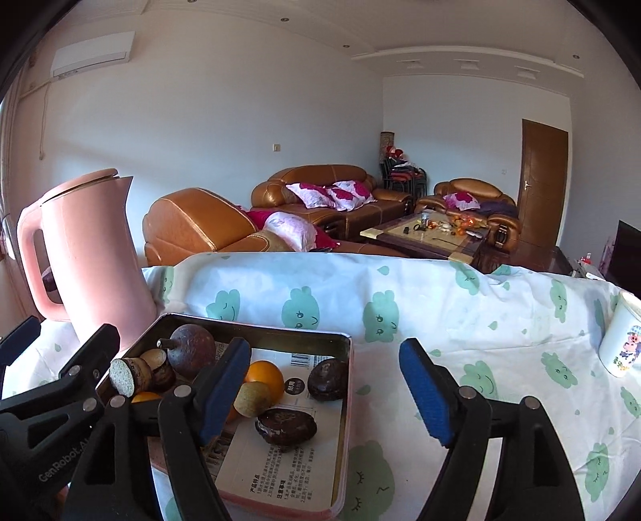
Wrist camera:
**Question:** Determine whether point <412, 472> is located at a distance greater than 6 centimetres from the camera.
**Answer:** Yes

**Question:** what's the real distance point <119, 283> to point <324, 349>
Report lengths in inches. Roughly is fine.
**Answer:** I get 10 inches.

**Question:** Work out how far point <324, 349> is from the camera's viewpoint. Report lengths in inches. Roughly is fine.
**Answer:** I'd estimate 9 inches.

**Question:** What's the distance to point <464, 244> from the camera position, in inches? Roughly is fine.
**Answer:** It's 60 inches away.

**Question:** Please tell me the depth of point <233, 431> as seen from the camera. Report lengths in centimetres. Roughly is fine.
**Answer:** About 16 centimetres from the camera.

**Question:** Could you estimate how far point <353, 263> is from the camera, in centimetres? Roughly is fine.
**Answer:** Depth: 29 centimetres.

